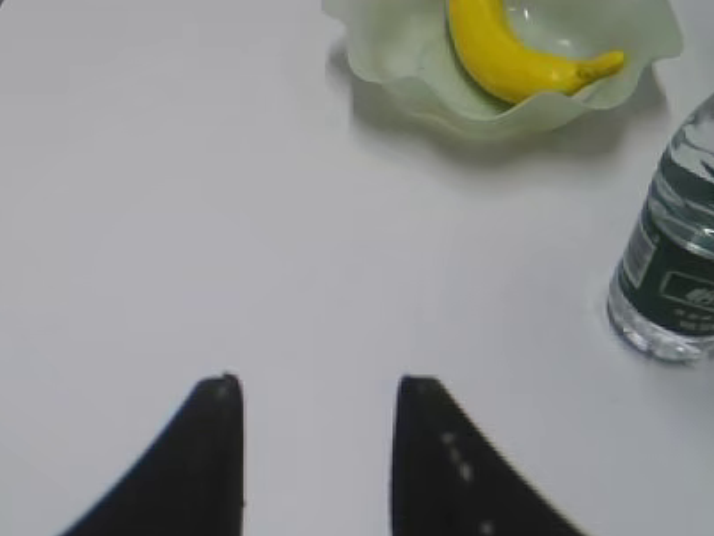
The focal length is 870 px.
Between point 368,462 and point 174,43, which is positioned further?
point 174,43

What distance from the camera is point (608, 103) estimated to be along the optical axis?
492mm

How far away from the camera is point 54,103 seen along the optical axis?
0.540 m

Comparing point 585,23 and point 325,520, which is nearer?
point 325,520

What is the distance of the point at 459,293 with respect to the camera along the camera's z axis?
0.458 m

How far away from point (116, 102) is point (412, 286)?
0.232m

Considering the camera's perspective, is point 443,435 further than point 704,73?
No

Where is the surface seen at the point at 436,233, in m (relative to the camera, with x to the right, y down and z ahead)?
(0.043, -0.019, 0.484)

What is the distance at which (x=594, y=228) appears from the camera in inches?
19.39

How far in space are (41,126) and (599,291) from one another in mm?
340

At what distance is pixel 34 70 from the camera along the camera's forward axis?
56.0 cm

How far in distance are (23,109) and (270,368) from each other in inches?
9.88

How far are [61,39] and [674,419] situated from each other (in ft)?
1.462

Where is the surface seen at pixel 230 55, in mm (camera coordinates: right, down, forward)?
(-86, -144, 580)

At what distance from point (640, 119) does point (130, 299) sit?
0.331 m

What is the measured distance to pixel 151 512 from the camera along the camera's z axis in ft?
0.275

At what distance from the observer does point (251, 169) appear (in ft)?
1.672

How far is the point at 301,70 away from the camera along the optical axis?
0.573m

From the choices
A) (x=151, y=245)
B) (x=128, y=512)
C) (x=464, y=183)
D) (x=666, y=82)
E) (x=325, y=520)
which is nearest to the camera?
(x=128, y=512)

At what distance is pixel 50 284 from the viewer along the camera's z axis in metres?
0.448

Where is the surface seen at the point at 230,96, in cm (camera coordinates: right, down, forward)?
(-8.2, -11.0, 55.1)

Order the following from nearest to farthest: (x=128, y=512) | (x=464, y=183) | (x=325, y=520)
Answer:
1. (x=128, y=512)
2. (x=325, y=520)
3. (x=464, y=183)

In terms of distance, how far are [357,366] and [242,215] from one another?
11.6cm
